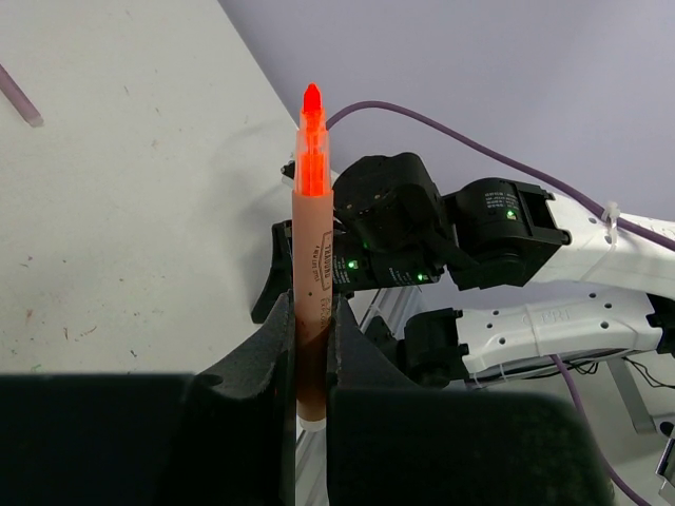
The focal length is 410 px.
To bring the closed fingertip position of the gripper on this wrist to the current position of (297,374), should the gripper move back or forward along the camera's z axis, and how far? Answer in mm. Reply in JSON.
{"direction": "back", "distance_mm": 70}

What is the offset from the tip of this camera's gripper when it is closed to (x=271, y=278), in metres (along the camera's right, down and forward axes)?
(-0.059, 0.005, 0.265)

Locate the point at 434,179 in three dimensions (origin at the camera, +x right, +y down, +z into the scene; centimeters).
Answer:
(16.9, -13.1, 71.3)

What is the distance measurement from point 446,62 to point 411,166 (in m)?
0.425

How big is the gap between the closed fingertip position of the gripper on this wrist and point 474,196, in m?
0.226

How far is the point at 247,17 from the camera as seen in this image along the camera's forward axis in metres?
0.706

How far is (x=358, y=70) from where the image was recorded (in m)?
0.680

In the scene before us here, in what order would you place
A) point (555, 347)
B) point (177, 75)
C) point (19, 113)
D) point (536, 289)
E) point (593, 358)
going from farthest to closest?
point (536, 289), point (593, 358), point (177, 75), point (555, 347), point (19, 113)

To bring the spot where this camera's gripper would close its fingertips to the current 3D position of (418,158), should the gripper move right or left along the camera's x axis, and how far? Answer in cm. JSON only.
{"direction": "right", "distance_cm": 6.6}

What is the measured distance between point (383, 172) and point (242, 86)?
40.2 centimetres

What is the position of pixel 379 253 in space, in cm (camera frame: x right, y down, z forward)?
(3.6, -0.2, 34.9)

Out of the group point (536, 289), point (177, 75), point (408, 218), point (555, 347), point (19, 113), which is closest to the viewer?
point (408, 218)

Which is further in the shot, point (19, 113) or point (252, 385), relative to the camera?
point (19, 113)

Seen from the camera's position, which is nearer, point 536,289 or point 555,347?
point 555,347

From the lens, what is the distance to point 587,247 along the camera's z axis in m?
0.317

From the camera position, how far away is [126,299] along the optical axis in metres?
0.346

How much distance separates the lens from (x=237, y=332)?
42.7 cm

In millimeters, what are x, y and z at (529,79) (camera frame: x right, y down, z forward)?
(285, -259, 600)

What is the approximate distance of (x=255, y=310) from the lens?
17.37 inches

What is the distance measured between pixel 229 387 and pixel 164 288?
1.112 ft

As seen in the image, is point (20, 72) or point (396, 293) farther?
point (396, 293)

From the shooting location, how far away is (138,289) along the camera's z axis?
35.8cm

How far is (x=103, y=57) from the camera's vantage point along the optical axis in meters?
0.426

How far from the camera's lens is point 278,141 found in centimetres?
63.5

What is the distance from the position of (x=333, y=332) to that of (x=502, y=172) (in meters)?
0.643

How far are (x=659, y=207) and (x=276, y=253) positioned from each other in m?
0.586

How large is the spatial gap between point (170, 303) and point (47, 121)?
18.7 centimetres
